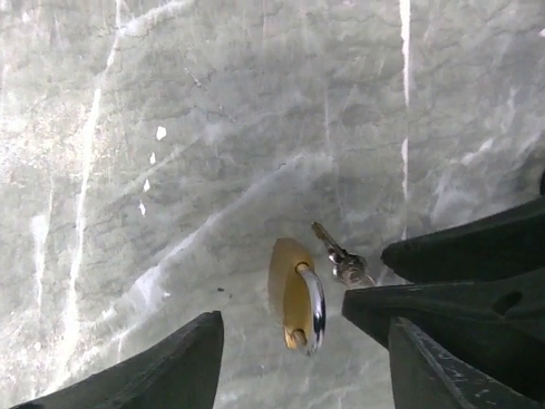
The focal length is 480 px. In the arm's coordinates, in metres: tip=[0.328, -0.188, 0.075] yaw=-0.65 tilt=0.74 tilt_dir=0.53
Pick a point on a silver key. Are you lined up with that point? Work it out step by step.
Silver key: pixel (351, 273)
Going straight down, the gripper lands at: (275, 294)
Offset right in the picture ≈ 0.039 m
Offset up in the picture ≈ 0.002 m
Picture right, in the arm's axes = (cos(yaw), sin(yaw)) = (cos(-0.65), sin(-0.65)) = (0.796, -0.605)
Picture up, in the arm's axes = (-sin(yaw), cos(yaw)) = (0.605, 0.796)
Move = offset right * picture right + offset up * picture up = 0.039 * (0.796, -0.605) + 0.002 * (0.605, 0.796) = (0.032, -0.022) m
Goal = tip + move = (0.328, -0.188) + (0.032, -0.022) = (0.360, -0.210) m
Distance to move = sqrt(0.032^2 + (-0.022)^2) = 0.039 m
Lined up (within 0.02 m)? 0.039 >= 0.02, so no
